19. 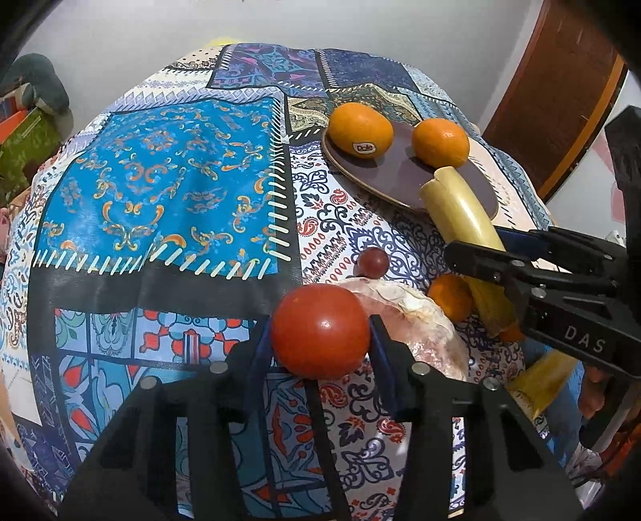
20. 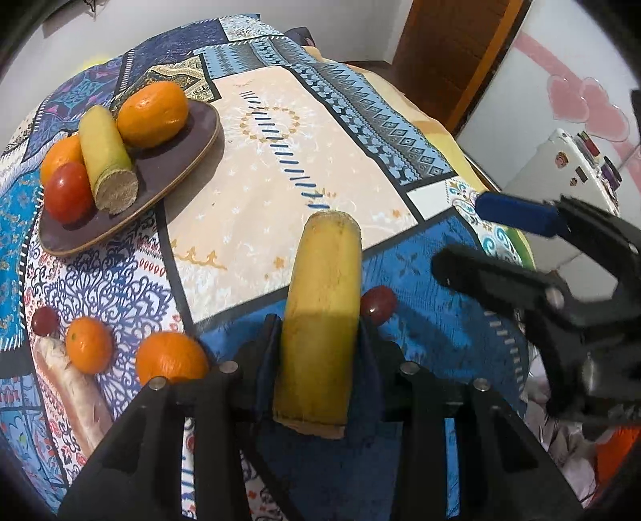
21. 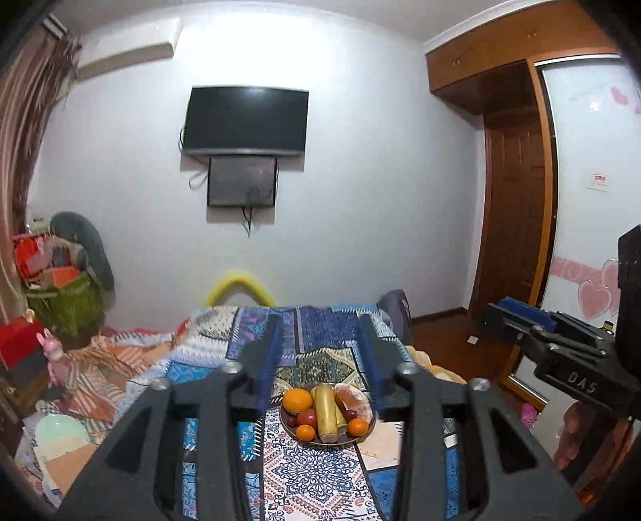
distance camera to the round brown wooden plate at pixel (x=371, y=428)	37.7 cm
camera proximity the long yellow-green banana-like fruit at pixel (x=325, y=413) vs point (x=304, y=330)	The long yellow-green banana-like fruit at pixel (x=325, y=413)
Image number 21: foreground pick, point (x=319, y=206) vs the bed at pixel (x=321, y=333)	The bed at pixel (x=321, y=333)
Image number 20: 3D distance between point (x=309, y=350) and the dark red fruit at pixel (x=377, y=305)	5.2 cm
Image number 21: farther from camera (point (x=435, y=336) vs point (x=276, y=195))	Point (x=435, y=336)
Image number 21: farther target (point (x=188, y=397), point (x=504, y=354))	Point (x=504, y=354)
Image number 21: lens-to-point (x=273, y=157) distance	131.5 cm
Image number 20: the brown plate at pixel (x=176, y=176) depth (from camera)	12.6 cm
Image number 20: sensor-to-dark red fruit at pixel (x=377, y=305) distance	12.8 cm
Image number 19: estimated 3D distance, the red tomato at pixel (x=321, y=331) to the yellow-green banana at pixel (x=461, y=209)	11.0 cm
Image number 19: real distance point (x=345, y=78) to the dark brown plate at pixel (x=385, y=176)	31.3 cm
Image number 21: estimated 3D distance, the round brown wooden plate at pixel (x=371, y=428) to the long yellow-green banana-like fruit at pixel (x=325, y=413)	10.2 cm
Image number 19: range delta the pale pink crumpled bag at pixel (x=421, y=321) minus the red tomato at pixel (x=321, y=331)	3.5 cm
